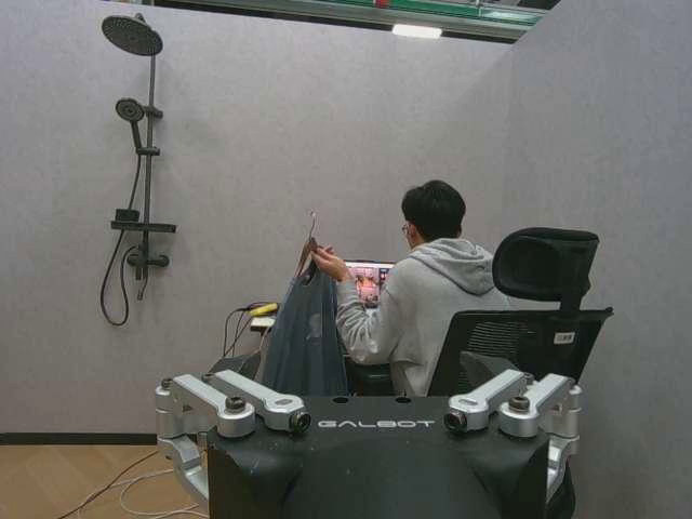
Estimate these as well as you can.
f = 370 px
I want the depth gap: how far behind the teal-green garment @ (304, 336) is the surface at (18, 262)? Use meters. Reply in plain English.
The additional distance from the camera to the surface at (18, 262), beyond the teal-green garment @ (304, 336), is 0.64 m.
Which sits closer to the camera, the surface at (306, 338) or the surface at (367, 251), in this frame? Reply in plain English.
Between the surface at (306, 338) and the surface at (367, 251), the one that comes first in depth is the surface at (306, 338).
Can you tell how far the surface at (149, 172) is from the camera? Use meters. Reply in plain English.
The distance from the camera to the surface at (149, 172) is 1.84 m.
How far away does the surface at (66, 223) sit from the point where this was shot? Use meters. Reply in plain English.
The distance between the camera and the surface at (66, 223) comes out to 1.84 m.
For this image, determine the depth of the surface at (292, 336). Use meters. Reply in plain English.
The depth of the surface at (292, 336) is 1.15 m.
